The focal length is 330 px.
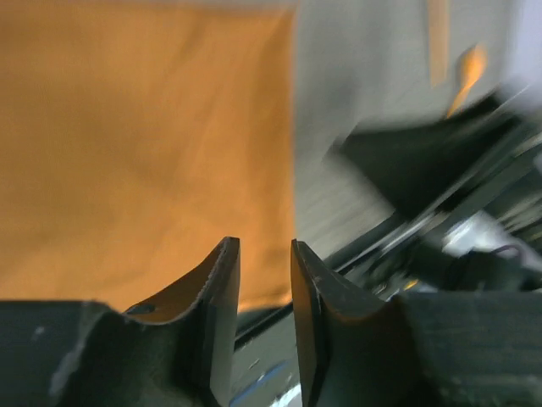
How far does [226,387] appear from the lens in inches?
3.97

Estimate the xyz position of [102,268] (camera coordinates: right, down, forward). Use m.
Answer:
(-0.111, 0.041, 0.215)

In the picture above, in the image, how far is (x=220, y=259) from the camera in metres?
0.115

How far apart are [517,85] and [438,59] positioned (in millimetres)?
268

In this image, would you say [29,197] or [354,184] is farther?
[354,184]

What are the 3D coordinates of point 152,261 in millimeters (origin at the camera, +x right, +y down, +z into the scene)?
(-85, 40, 236)

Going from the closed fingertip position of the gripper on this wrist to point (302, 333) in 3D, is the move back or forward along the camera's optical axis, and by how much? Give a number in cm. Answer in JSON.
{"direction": "back", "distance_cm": 5.3}

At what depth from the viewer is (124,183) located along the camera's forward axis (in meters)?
0.208

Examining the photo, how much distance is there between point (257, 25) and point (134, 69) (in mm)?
92

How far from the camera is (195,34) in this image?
20.7cm

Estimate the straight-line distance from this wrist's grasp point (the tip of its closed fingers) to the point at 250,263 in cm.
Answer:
14.6

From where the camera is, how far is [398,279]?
469mm

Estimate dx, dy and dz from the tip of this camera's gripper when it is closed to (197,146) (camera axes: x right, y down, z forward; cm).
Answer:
(-4.8, -5.9, 8.2)

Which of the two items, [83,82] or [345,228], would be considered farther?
[345,228]

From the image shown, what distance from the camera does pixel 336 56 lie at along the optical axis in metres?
0.286

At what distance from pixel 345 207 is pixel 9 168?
0.938 feet

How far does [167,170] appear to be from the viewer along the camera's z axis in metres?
0.223

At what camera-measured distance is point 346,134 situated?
12.72 inches

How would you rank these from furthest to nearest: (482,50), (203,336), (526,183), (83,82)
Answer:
(482,50), (526,183), (83,82), (203,336)

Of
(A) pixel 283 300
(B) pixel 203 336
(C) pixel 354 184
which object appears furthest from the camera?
(C) pixel 354 184

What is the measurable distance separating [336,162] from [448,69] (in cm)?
20.9

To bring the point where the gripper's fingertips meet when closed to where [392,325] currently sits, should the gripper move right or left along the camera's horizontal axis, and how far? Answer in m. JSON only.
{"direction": "right", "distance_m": 0.017}

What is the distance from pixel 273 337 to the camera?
0.347m

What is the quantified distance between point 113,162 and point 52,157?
0.104 feet

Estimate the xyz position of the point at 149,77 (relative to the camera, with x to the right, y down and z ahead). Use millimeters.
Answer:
(-74, -77, 199)

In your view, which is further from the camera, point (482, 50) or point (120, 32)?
point (482, 50)

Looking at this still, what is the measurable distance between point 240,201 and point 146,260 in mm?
83
